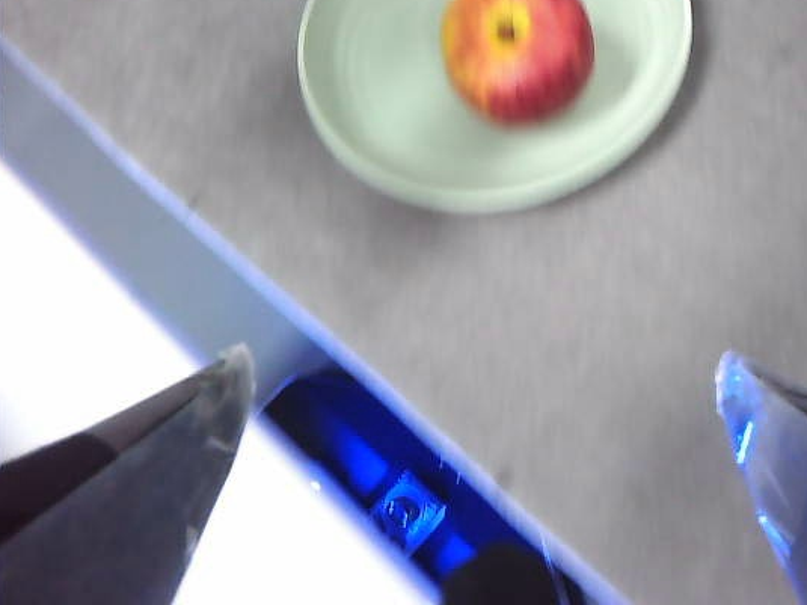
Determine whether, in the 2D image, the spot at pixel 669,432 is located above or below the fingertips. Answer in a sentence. The spot at pixel 669,432 appears below the fingertips in the 2D image.
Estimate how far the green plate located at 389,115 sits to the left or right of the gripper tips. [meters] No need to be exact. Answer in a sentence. The off-center distance of the green plate located at 389,115 from the gripper centerline is 0.05 m to the left.
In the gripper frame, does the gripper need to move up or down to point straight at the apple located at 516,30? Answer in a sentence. For pointing at the apple located at 516,30, the required vertical shift in the gripper frame is up.
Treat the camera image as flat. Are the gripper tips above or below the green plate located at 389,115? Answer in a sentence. The gripper tips appear below the green plate located at 389,115 in the camera image.
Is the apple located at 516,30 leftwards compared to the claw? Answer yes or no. No.
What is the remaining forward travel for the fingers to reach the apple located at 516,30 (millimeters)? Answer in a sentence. The along-axis distance from the fingertips to the apple located at 516,30 works out to 191 mm.
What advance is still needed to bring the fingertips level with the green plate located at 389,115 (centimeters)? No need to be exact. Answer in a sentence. Moving straight along its axis, the tool tip reaches the level of the green plate located at 389,115 after 25 cm.
